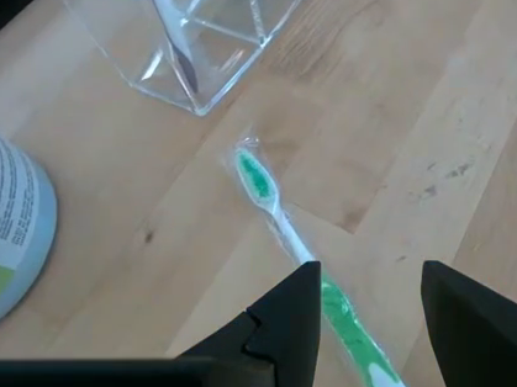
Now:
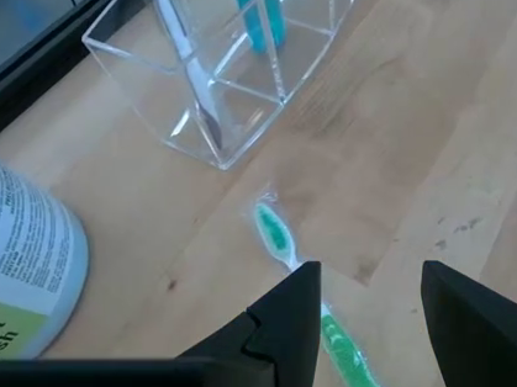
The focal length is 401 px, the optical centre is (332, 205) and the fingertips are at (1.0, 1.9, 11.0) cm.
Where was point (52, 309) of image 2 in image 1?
[19, 263]
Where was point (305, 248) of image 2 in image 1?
[290, 195]
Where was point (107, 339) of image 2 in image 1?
[83, 296]
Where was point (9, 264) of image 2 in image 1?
out of view
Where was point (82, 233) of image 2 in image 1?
[47, 183]
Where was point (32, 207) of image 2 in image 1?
out of view
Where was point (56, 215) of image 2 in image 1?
[16, 162]
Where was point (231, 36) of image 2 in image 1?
out of view
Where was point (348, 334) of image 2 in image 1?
[336, 282]
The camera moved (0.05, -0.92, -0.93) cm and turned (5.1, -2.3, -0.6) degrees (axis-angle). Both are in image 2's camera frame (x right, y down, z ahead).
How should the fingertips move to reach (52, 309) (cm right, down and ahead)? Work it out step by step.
Match in image 1: (19, 263)
Lens distortion: small, but the shift is too small to rely on once the turn is undone
Depth ≈ 18.3 cm
Right of the camera ≈ -13.0 cm
Down from the camera ≈ 4.9 cm
Offset = (right, down, depth) - fingertips = (-13.0, 4.9, 18.3) - (1.0, 1.9, 11.0) = (-14.0, 3.0, 7.3) cm
Between the fingers? no
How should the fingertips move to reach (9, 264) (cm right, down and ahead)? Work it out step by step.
Match in image 1: out of view, so can't triangulate
Depth ≈ 16.2 cm
Right of the camera ≈ -13.3 cm
Down from the camera ≈ 2.4 cm
Offset = (right, down, depth) - fingertips = (-13.3, 2.4, 16.2) - (1.0, 1.9, 11.0) = (-14.3, 0.5, 5.2) cm
Between the fingers? no
